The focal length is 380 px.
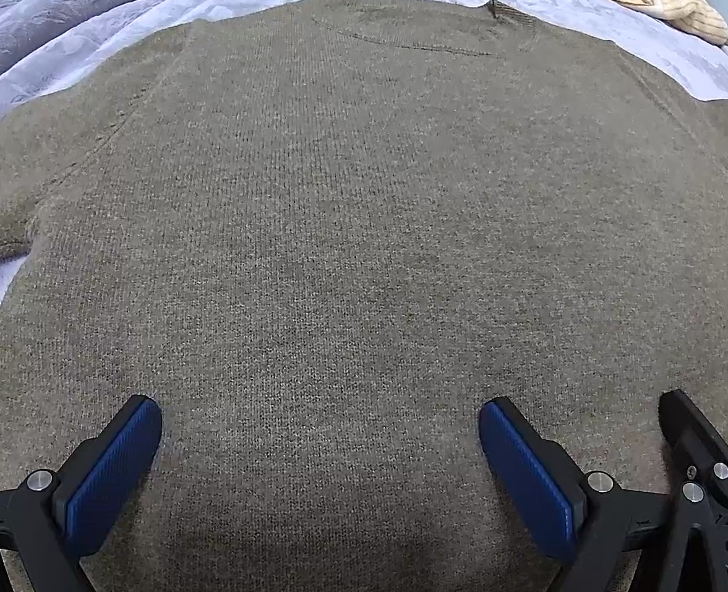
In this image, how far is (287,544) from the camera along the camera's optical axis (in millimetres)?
77

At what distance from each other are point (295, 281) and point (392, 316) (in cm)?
3.0

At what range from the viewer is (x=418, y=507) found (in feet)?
0.272

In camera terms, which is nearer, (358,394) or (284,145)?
(358,394)

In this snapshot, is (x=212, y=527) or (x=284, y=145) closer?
(x=212, y=527)

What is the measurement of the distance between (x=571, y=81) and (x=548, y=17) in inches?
5.41

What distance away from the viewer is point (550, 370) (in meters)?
0.102

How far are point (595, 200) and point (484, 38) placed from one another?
0.483ft

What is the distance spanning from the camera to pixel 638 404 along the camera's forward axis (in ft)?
0.316

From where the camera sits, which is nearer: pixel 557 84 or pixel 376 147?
pixel 376 147

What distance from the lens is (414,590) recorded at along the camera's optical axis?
0.074 meters

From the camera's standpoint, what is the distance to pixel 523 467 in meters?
0.078

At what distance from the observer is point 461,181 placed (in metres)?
0.138

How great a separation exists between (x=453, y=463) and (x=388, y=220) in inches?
3.06

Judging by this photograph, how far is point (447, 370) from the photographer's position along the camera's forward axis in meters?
0.101

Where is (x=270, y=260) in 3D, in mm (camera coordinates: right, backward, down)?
(-29, -115, -11)

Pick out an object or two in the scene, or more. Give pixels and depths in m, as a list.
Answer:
- brown knit sweater (346, 239): 0.120 m

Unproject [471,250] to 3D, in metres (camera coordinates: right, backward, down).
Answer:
(0.035, -0.122, -0.015)
